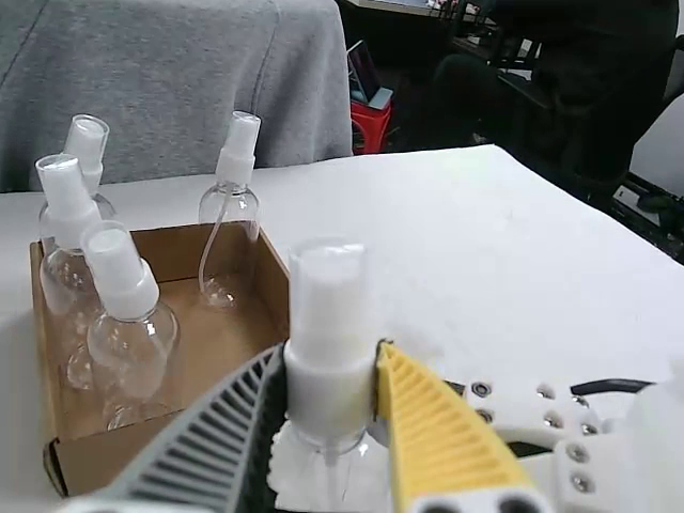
Which is closer: the box located at <271, 258>, the spot at pixel <112, 167>?
The box located at <271, 258>
How far does the camera sit from the spot at pixel <375, 126>?
1.66 metres
The spot at pixel <95, 442> is how far from the camera?
0.24 metres
